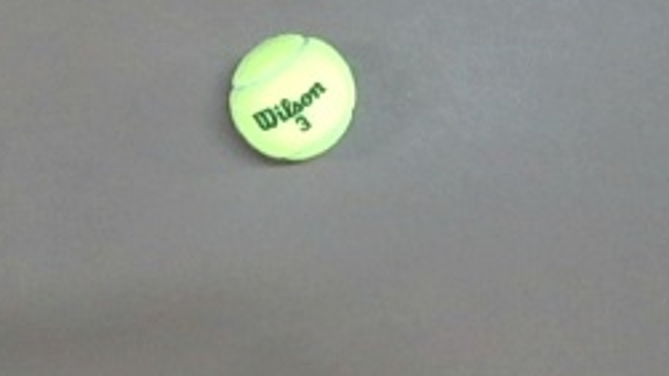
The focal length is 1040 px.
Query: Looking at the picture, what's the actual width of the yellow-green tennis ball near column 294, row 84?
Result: Best guess: 6.7cm.
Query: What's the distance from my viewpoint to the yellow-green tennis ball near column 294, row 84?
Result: 53.7cm.
